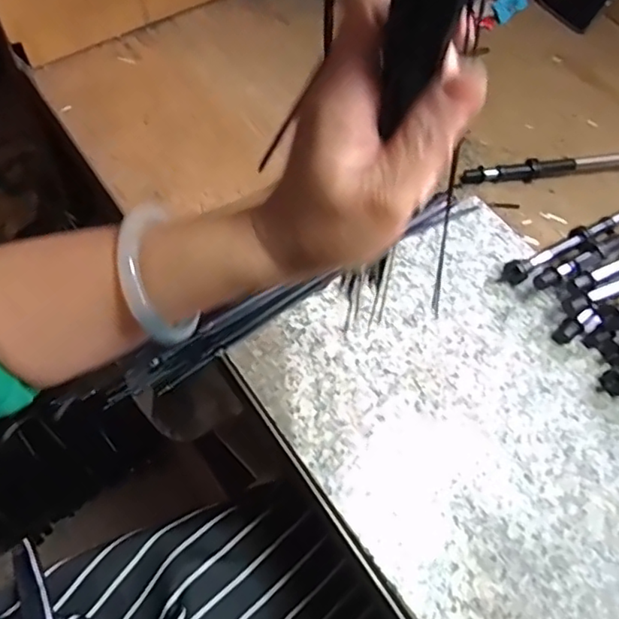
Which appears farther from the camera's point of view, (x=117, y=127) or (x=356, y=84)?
(x=117, y=127)

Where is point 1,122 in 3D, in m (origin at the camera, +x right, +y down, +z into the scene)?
(-0.581, -0.353, 1.061)

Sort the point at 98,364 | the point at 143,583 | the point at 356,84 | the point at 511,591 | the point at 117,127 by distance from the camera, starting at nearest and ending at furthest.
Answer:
the point at 356,84
the point at 98,364
the point at 511,591
the point at 143,583
the point at 117,127

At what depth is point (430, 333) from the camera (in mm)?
444

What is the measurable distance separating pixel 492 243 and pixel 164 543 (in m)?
0.363

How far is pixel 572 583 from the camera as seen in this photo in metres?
0.378

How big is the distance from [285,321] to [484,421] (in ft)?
0.508

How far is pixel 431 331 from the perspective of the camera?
444 mm

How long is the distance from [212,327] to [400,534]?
0.593 feet

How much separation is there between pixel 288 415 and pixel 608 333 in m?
0.243

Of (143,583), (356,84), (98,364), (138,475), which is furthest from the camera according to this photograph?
(138,475)

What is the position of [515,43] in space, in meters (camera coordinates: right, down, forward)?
(0.228, -0.295, 0.642)

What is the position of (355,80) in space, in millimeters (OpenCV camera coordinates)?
(17, -83, 209)

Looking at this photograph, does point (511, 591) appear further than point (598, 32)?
No

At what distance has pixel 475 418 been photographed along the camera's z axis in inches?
16.43

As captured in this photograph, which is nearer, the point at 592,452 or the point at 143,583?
the point at 592,452

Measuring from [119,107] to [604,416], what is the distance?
490mm

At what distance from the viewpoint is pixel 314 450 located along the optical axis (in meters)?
0.396

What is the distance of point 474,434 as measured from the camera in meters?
0.411

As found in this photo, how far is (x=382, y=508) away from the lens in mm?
383

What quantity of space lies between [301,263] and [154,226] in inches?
3.07

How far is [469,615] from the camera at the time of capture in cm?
36.3

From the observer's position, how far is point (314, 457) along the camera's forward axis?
394 mm
